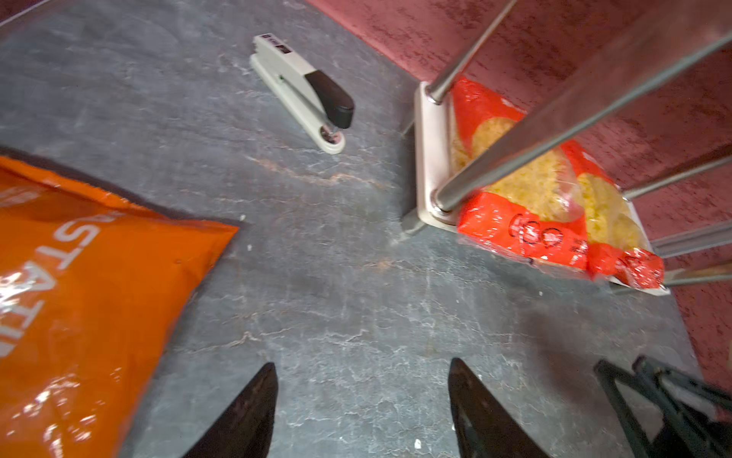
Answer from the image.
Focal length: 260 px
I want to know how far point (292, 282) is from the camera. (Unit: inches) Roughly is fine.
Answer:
10 in from the camera.
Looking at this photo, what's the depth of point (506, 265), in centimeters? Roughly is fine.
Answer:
39 cm or so.
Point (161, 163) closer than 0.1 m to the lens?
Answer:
No.
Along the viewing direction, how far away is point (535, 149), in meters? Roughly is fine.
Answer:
It's 0.19 m away.
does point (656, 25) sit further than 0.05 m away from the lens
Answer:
Yes.
